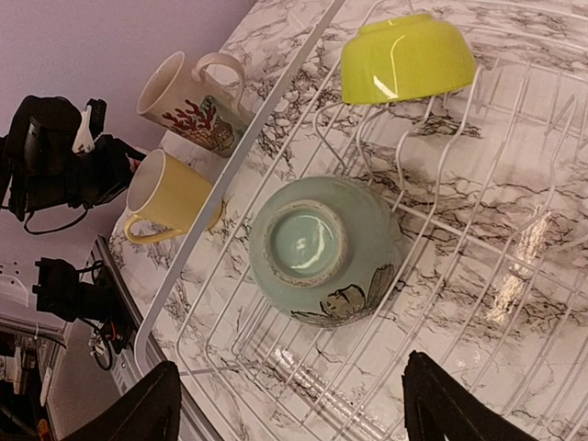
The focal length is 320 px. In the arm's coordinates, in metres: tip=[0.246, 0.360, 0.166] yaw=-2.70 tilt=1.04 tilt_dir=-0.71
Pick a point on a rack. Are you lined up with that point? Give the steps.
Rack: at (489, 287)
Going straight down, the gripper lands at: (408, 360)
Offset right in the picture ~ 0.069 m
Offset up in the picture ~ 0.043 m
Picture right, in the arm's axes = (cos(yaw), sin(yaw)) = (cos(-2.70), sin(-2.70)) = (-0.904, -0.427)
Picture up, in the arm's axes = (-sin(yaw), cos(yaw)) = (0.427, -0.904)
Move = offset right * picture right + offset up * picture up = 0.069 * (-0.904, -0.427) + 0.043 * (0.427, -0.904) = (-0.044, -0.068) m
Target = tip + move = (0.246, 0.360) + (-0.044, -0.068) = (0.202, 0.292) m
Distance to move = sqrt((-0.044)**2 + (-0.068)**2) = 0.081 m
Lined up (within 0.02 m)? 0.081 >= 0.02, so no
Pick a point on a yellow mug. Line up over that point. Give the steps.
Yellow mug: at (168, 192)
Going straight down, the gripper lands at: (408, 360)
Offset right in the picture ~ -0.218 m
Offset up in the picture ~ 0.183 m
Picture right, in the arm's axes = (cos(yaw), sin(yaw)) = (cos(-2.70), sin(-2.70)) = (-0.904, -0.427)
Picture up, in the arm's axes = (-sin(yaw), cos(yaw)) = (0.427, -0.904)
Move = offset right * picture right + offset up * picture up = -0.218 * (-0.904, -0.427) + 0.183 * (0.427, -0.904) = (0.275, -0.072) m
Target = tip + move = (0.246, 0.360) + (0.275, -0.072) = (0.521, 0.288) m
Distance to move = sqrt(0.275**2 + (-0.072)**2) = 0.284 m
Lined up to begin with (within 0.02 m)? 0.284 >= 0.02, so no
